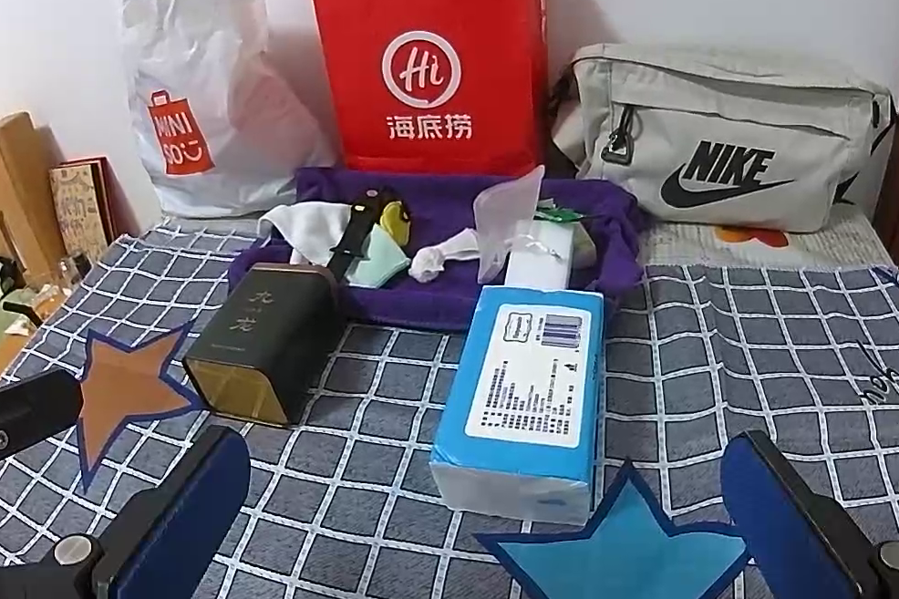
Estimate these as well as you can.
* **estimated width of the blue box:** 9.1 cm
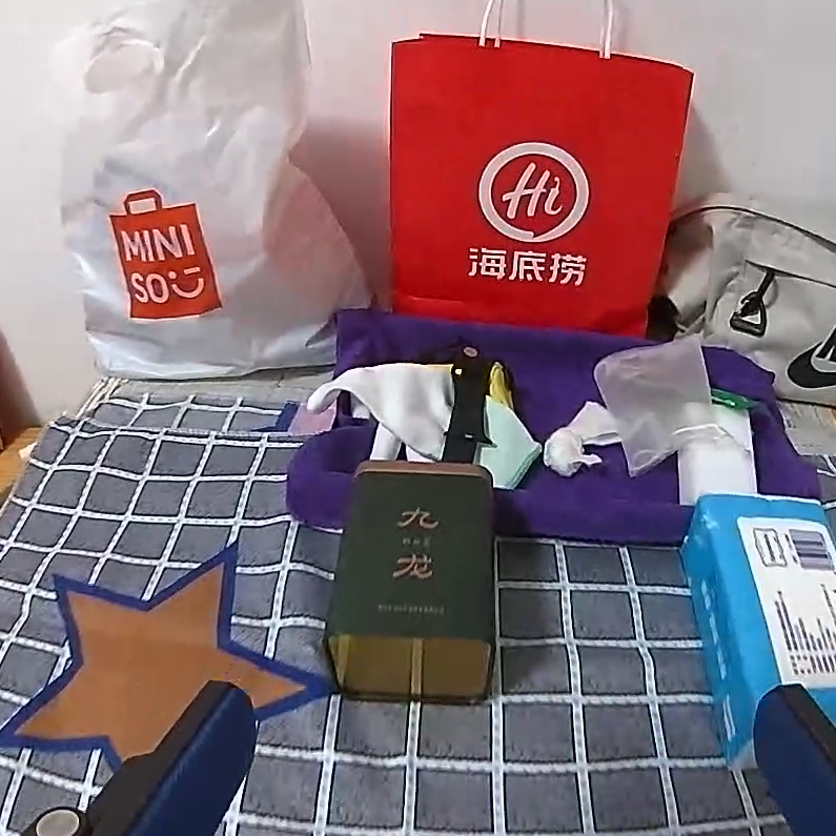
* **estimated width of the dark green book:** 7.7 cm
